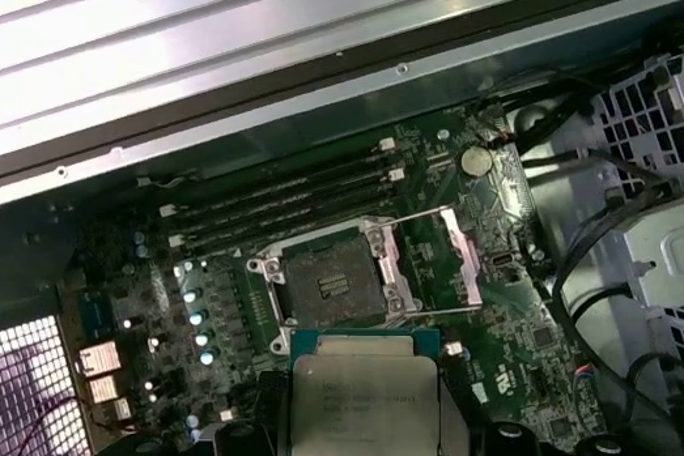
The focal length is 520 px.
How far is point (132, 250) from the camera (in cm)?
34.6
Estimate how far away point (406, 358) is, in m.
0.152
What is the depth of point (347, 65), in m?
0.199
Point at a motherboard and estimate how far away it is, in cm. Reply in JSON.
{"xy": [402, 225], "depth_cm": 34.4}
